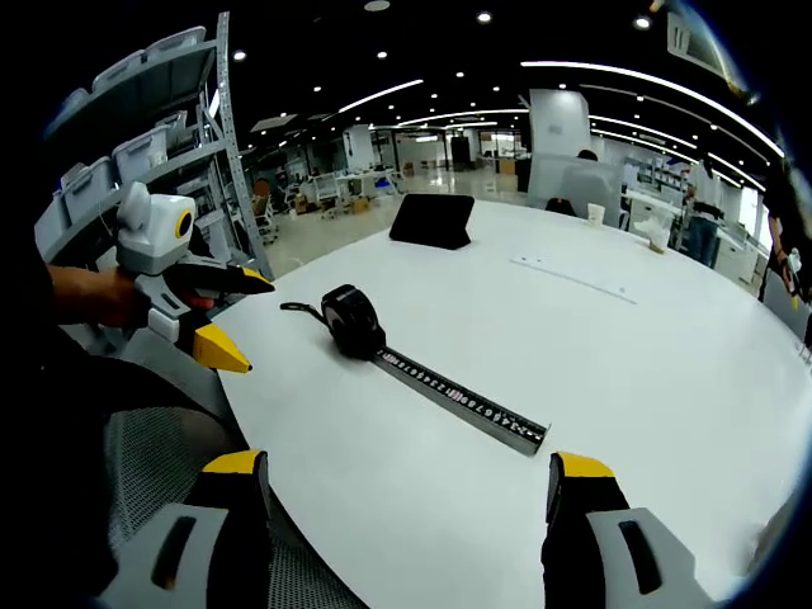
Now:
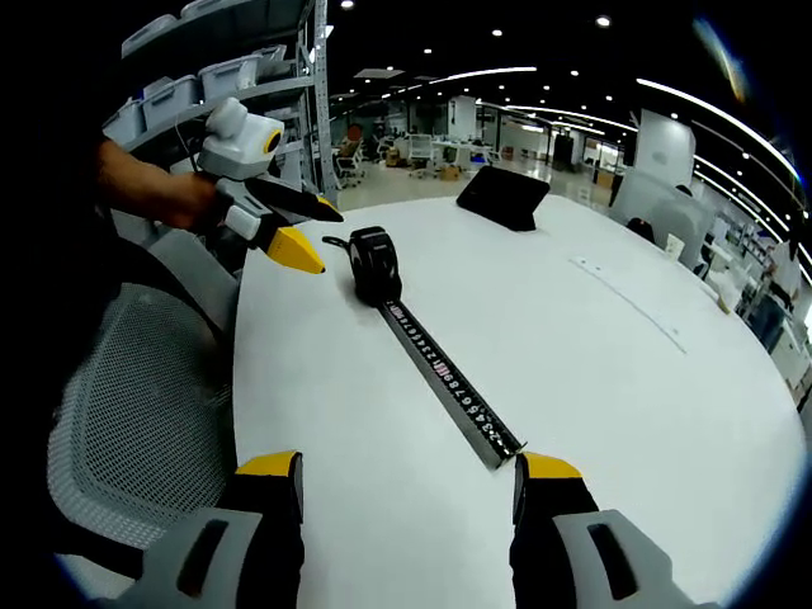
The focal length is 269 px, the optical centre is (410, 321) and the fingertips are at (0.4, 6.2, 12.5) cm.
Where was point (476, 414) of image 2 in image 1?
[501, 419]
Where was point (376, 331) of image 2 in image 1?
[380, 382]
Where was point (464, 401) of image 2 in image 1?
[487, 413]
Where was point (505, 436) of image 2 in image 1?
[531, 426]
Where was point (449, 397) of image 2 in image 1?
[474, 415]
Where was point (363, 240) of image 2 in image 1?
[340, 301]
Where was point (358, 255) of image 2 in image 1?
[338, 317]
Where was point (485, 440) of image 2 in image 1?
[517, 436]
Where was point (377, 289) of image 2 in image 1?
[364, 344]
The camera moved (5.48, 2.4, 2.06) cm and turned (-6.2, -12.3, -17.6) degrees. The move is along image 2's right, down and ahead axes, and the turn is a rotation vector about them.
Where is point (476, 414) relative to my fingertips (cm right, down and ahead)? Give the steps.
In image 1: (501, 419)
Lens distortion: small
Without the rotation = (501, 419) rotated by (6.2, 12.3, 17.6) degrees = (533, 427)
Parallax in x = 533 − 476 = 57 px
Pixels from centre = 533 − 410 = 123 px
Depth = (focal length × move right − pixels from centre × move ahead) / parallax = (269 × 5.48 − 123 × 2.06) / 57 = (1474.12 − 253.38) / 57 = 1220.74 / 57 = 21.4 cm
Right of the camera ≈ 5.6 cm
Down from the camera ≈ 7.9 cm
Offset = (right, down, depth) − fingertips = (5.6, 7.9, 21.4) − (0.4, 6.2, 12.5) = (5.2, 1.7, 8.9) cm
If I closed now, would that point be between the fingertips? no
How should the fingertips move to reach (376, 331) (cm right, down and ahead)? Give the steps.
In image 1: (380, 382)
Lens distortion: small
Without the rotation = (380, 382) rotated by (6.2, 12.3, 17.6) degrees = (425, 349)
Parallax in x = 425 − 376 = 49 px
Pixels from centre = 425 − 410 = 15 px
Depth = (focal length × move right − pixels from centre × move ahead) / parallax = (269 × 5.48 − 15 × 2.06) / 49 = (1474.12 − 30.9) / 49 = 1443.22 / 49 = 29.5 cm
Right of the camera = (x − centre x) × depth / focal length = (376 − 410) × 29.5 / 269 = -3.7 cm
Down from the camera = (y − centre y) × depth / focal length = (331 − 321) × 29.5 / 269 = 1.1 cm
Offset = (right, down, depth) − fingertips = (-3.7, 1.1, 29.5) − (0.4, 6.2, 12.5) = (-4.1, -5.1, 17.0) cm
If I closed now, would that point be between the fingertips? no
